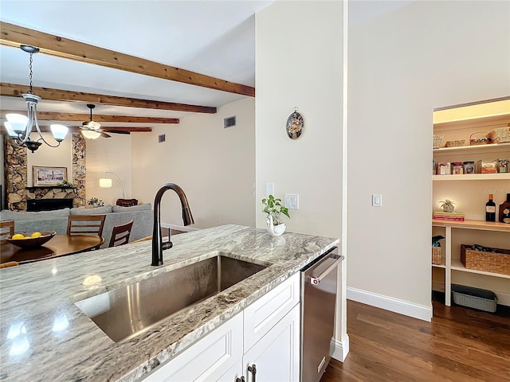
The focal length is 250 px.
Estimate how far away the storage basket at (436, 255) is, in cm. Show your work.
Opposite edges: (436, 246), (436, 265)
Physical size ≈ 19.4 cm
Size in the image = 265 - 246 = 19 px
Distance from the camera = focal length * physical size / size in the image = 250 * 19.4 / 19 = 255.3 cm
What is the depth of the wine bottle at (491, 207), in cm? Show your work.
Opposite edges: (490, 193), (490, 221)
Physical size ≈ 28.5 cm
Size in the image = 221 - 193 = 28 px
Distance from the camera = focal length * physical size / size in the image = 250 * 28.5 / 28 = 254.5 cm
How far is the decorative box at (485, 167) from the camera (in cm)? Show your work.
Opposite edges: (476, 167), (497, 166)
Physical size ≈ 21.3 cm
Size in the image = sqrt((497 - 476)^2 + (167 - 166)^2) = 21 px
Distance from the camera = focal length * physical size / size in the image = 250 * 21.3 / 21 = 253.6 cm
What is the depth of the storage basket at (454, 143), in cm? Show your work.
Opposite edges: (445, 144), (464, 142)
Physical size ≈ 21.3 cm
Size in the image = sqrt((464 - 445)^2 + (144 - 142)^2) = 19 px
Distance from the camera = focal length * physical size / size in the image = 250 * 21.3 / 19 = 280.3 cm
